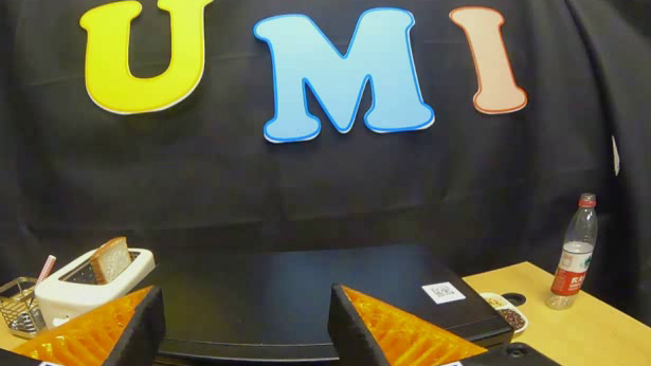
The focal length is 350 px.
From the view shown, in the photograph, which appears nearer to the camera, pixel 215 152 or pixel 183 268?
pixel 183 268

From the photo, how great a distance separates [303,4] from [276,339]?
698 millimetres

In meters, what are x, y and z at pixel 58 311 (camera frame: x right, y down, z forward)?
(-0.287, 0.179, 0.280)

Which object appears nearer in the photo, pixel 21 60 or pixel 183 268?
pixel 183 268

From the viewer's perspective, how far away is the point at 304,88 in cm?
64.8

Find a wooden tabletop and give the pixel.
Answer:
[584,341]

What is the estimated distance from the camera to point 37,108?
55.8 cm

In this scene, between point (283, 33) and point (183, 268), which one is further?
point (283, 33)

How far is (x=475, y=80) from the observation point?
70.4 cm

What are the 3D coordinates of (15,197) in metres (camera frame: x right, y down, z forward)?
(-0.695, 0.056, 0.558)

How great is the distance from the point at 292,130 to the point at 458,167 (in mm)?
362

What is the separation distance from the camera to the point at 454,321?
0.229 metres

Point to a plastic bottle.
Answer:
(575, 253)

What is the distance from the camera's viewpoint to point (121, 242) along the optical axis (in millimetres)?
438

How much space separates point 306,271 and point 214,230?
0.357m

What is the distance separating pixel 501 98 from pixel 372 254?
1.890 ft

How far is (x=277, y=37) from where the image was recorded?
0.634 metres

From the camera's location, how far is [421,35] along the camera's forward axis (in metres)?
0.682

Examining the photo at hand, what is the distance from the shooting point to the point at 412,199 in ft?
2.275
